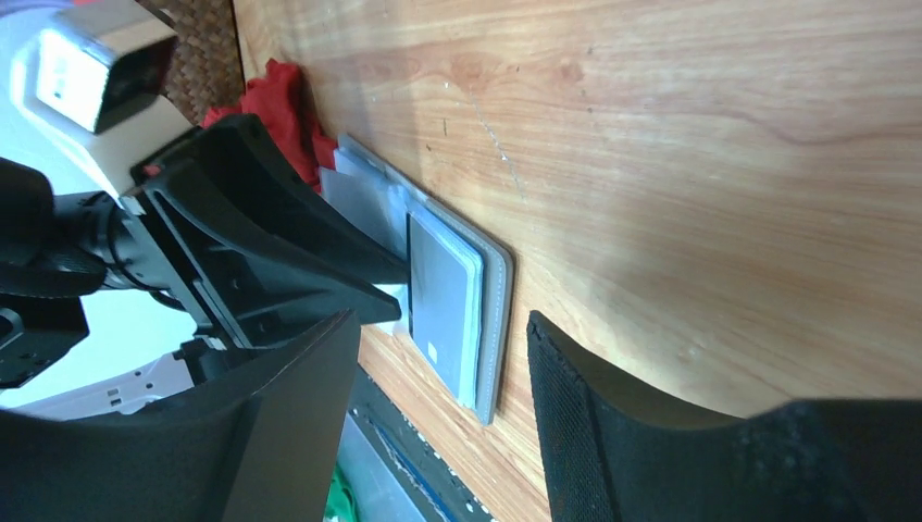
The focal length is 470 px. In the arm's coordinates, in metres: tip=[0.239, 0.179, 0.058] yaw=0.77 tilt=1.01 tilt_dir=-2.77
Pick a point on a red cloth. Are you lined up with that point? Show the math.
Red cloth: at (270, 100)
Where the gripper would land if it went straight down: (540, 277)
Gap right in the image ≈ -0.232 m
Gap up in the image ≈ 0.025 m
Image right, in the arm's axes = (cos(yaw), sin(yaw)) = (cos(0.77), sin(0.77)) = (0.718, 0.696)
Image up, in the arm's axes = (-sin(yaw), cos(yaw)) = (-0.696, 0.718)
Move = gap right × image right + gap up × image up = -0.232 × (0.718, 0.696) + 0.025 × (-0.696, 0.718) = (-0.184, -0.144) m
Goal = tip + move = (0.239, 0.179) + (-0.184, -0.144) = (0.055, 0.035) m
Length of the move = √((-0.184)² + (-0.144)²) = 0.234 m
Lined up (within 0.02 m)? 0.234 ≥ 0.02, so no
